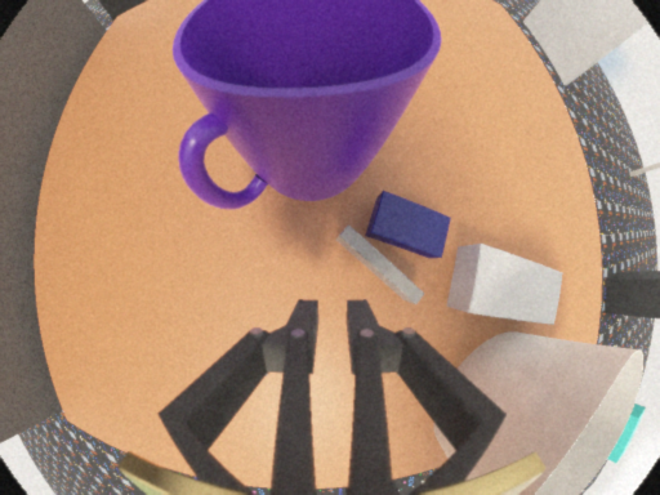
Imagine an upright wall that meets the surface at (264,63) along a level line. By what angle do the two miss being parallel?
around 2 degrees
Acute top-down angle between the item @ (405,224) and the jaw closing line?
around 18 degrees
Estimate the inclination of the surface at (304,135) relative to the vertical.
around 0 degrees
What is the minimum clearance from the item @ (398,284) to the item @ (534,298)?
around 33 mm
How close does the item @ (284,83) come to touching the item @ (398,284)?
around 23 mm
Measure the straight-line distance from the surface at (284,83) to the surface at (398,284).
around 156 mm
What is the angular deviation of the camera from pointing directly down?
around 5 degrees
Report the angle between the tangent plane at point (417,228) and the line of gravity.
around 90 degrees
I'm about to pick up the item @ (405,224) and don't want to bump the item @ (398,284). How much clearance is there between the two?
around 7 mm
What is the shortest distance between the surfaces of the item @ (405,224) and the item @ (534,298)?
around 22 mm
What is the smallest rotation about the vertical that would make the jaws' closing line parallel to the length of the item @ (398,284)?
around 41 degrees
